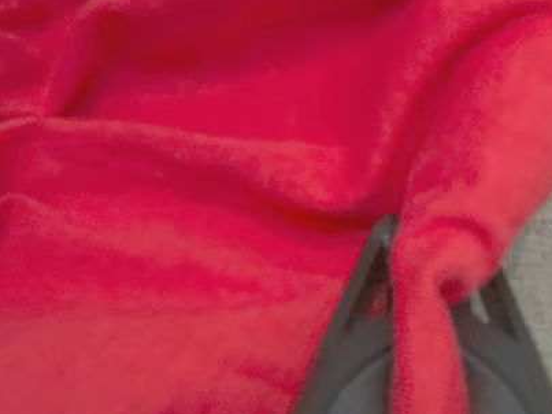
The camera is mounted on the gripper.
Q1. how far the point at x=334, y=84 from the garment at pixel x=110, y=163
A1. 4.4 centimetres

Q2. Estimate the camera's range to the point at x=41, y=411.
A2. 11.3 centimetres

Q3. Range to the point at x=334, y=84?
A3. 12.6 centimetres

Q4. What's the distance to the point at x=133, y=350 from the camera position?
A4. 11.8 centimetres

